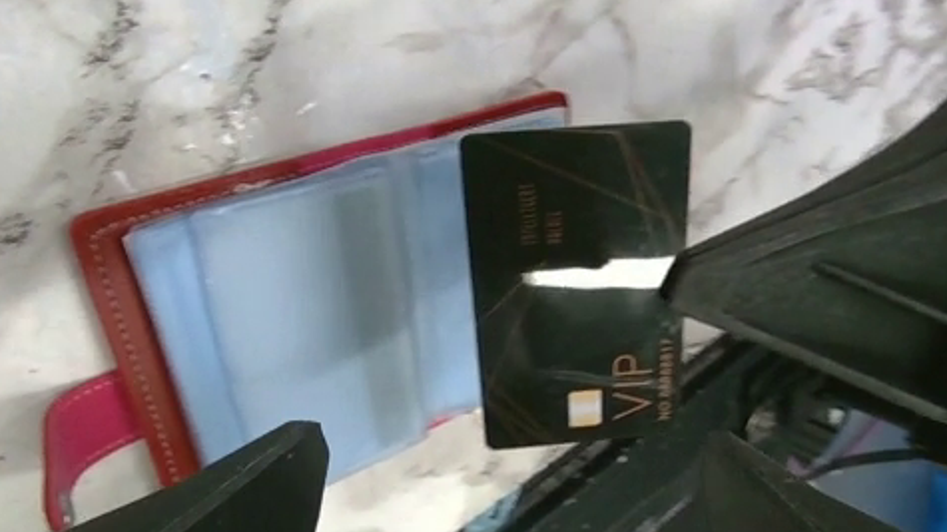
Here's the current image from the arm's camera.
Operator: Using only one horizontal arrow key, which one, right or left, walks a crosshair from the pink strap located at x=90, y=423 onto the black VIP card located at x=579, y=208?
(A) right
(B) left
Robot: A
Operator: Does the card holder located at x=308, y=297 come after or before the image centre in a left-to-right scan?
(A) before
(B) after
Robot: A
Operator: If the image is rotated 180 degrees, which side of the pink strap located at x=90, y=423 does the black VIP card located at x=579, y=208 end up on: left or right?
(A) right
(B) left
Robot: B
